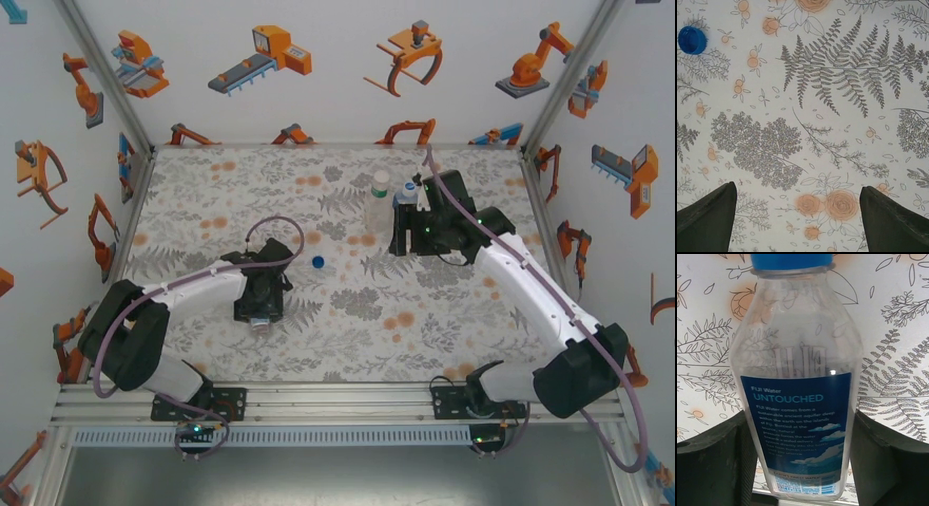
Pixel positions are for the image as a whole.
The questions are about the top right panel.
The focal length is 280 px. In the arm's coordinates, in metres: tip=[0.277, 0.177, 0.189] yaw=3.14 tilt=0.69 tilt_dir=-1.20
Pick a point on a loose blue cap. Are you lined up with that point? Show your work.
Loose blue cap: pixel (692, 40)
Where the gripper would land if lowered straight down: (845, 136)
Offset right in the picture ~ -0.184 m
Offset up in the picture ~ 0.109 m
Picture right, in the arm's axes = (cos(yaw), sin(yaw)) = (cos(3.14), sin(3.14)) = (-1.000, 0.002)
Picture up, in the arm's axes = (-sin(yaw), cos(yaw)) = (-0.002, -1.000)
Move = offset right * picture right + offset up * picture up = -0.184 * (-1.000, 0.002) + 0.109 * (-0.002, -1.000) = (0.184, -0.109) m
Goal = tip + move = (0.277, 0.177) + (0.184, -0.109) = (0.461, 0.068) m
Length of the move = sqrt(0.184**2 + (-0.109)**2) = 0.214 m
Lined up (within 0.02 m)? 0.214 >= 0.02, so no
